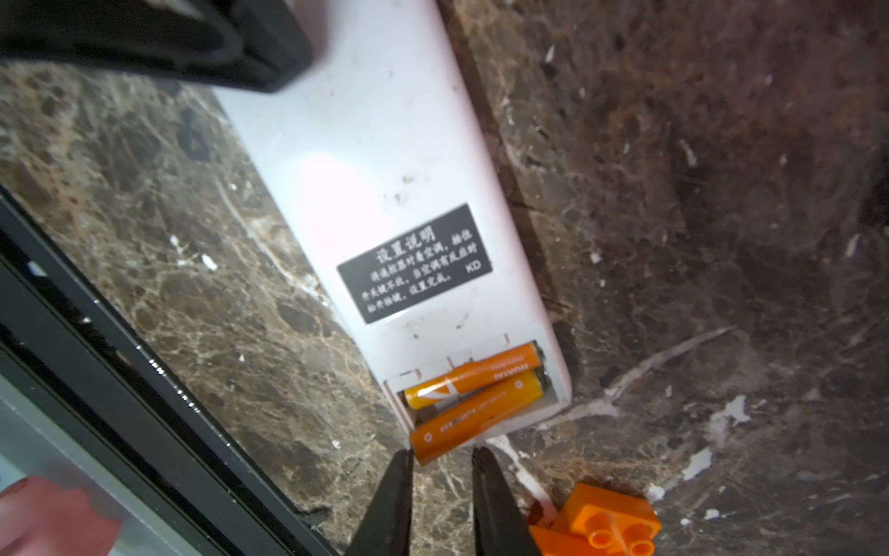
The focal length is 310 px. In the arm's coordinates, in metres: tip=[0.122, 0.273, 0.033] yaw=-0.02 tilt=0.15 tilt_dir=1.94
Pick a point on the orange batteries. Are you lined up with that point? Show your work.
Orange batteries: at (473, 378)
Where the gripper would land: (437, 467)
Offset right in the image ≈ 0.009 m
Offset up in the image ≈ 0.026 m
Image right, in the arm's axes = (cos(yaw), sin(yaw)) = (cos(-0.02), sin(-0.02)) = (1.000, -0.020)
Image up, in the arm's axes = (-sin(yaw), cos(yaw)) = (0.020, 1.000)
Move = offset right * image right + offset up * image up = 0.009 * (1.000, -0.020) + 0.026 * (0.020, 1.000) = (0.010, 0.026) m
Target = tip + move = (0.122, 0.273) + (0.010, 0.026) = (0.132, 0.299) m
Distance to move = sqrt(0.010^2 + 0.026^2) = 0.028 m
Lined up (within 0.02 m)? 0.028 >= 0.02, so no
